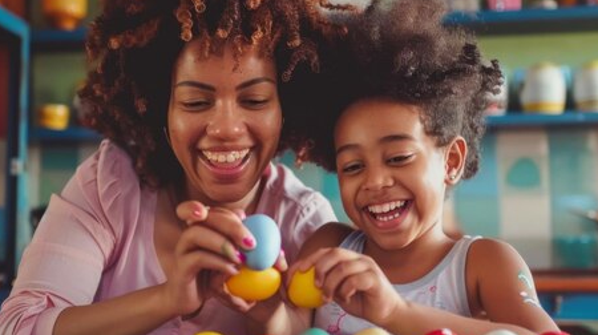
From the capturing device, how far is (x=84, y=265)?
1195 mm

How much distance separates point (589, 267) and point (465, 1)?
1.19 meters

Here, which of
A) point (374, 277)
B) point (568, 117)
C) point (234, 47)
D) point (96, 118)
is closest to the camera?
point (374, 277)

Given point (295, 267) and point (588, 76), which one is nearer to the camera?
point (295, 267)

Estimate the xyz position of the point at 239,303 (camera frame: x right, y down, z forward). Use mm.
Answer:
(-65, 150, 955)

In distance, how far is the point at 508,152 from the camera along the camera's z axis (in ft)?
12.0

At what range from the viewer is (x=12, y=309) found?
3.55ft

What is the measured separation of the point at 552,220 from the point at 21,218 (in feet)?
7.44

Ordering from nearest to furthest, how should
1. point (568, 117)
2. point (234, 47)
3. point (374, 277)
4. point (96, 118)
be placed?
point (374, 277), point (234, 47), point (96, 118), point (568, 117)

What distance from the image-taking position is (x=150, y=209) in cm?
138

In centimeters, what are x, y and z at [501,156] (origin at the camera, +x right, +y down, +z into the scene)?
(85, -5, 367)

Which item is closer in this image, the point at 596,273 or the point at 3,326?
the point at 3,326

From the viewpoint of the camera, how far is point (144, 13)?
4.32 ft

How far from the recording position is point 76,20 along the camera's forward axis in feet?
12.5

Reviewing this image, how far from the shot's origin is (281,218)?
55.8 inches

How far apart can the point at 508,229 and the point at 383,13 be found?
242 cm

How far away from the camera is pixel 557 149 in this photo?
3654mm

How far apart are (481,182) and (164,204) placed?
8.12 ft

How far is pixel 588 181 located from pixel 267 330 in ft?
9.07

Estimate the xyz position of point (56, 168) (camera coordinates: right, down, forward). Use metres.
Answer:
(-1.10, 0.00, 3.90)

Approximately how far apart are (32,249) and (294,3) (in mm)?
522

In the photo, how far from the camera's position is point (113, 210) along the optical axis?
1308mm

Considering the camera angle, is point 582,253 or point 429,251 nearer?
point 429,251
